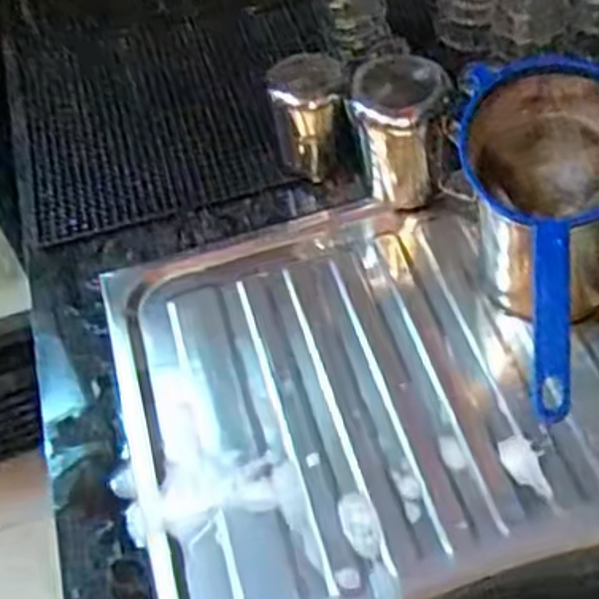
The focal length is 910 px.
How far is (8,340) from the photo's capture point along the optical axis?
148.8 cm

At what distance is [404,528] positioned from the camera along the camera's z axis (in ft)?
2.100

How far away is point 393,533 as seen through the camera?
64.1cm

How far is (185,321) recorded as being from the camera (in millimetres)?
770

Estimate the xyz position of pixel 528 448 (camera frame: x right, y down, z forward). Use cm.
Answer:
(16.4, 10.7, 65.3)

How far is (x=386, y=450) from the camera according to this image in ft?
2.202

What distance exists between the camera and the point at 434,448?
2.186 feet

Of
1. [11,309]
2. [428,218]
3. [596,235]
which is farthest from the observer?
[11,309]

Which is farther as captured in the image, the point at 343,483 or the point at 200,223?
the point at 200,223

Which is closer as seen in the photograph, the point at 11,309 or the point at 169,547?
the point at 169,547

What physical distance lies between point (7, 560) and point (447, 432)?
3.663 feet

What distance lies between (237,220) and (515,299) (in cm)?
25.8

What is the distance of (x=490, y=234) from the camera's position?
30.14 inches

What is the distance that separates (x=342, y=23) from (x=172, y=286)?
282 mm

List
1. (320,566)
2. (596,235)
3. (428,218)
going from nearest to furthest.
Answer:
(320,566) < (596,235) < (428,218)

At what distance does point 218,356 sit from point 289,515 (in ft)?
0.521

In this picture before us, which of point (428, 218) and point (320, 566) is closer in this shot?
point (320, 566)

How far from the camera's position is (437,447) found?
66.8cm

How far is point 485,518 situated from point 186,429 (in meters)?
0.235

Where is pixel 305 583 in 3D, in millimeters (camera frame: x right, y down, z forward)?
(5, 185, 620)

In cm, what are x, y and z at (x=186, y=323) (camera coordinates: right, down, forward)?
(-9.3, 1.9, 76.9)

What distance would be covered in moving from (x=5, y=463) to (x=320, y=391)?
3.515 feet

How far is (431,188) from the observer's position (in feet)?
2.562
